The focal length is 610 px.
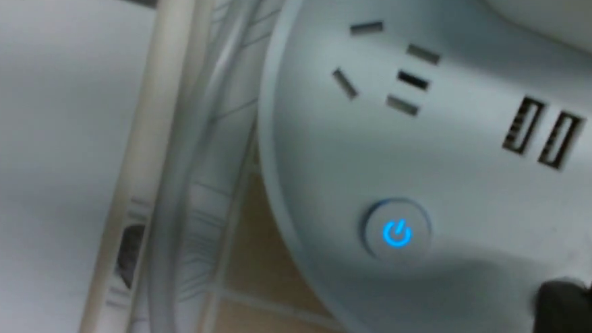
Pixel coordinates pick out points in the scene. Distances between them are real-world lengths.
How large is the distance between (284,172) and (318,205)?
11 mm

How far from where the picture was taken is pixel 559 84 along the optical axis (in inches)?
4.97

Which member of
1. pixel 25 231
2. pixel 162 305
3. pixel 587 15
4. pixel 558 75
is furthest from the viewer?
pixel 162 305

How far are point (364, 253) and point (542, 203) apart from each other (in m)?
0.041

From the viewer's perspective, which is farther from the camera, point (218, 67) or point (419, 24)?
point (218, 67)

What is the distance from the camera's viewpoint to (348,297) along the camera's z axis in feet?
0.476

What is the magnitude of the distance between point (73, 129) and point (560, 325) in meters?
0.115

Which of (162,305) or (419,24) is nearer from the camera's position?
(419,24)

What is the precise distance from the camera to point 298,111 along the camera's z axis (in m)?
0.137

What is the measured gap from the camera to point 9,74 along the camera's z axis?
0.493 feet

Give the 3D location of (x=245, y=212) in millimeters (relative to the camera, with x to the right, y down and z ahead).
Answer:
(-14, 13, 173)

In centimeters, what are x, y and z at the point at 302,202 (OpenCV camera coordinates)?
(0.2, 0.8, 14.3)

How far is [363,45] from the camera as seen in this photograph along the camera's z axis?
132 millimetres

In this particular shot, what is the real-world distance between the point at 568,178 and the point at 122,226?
10.8 centimetres

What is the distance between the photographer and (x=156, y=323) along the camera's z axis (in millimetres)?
179

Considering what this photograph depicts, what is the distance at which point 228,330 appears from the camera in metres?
0.179

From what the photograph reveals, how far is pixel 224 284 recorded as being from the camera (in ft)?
0.582

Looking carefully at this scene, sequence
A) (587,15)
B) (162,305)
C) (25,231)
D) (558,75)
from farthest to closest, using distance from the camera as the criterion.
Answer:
(162,305)
(25,231)
(558,75)
(587,15)

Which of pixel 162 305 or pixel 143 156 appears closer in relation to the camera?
pixel 143 156

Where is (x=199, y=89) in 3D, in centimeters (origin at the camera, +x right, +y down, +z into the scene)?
(-2.5, -2.0, 16.3)

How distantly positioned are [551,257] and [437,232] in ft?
0.084

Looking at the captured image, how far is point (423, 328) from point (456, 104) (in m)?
0.053

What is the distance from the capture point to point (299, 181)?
0.142 m
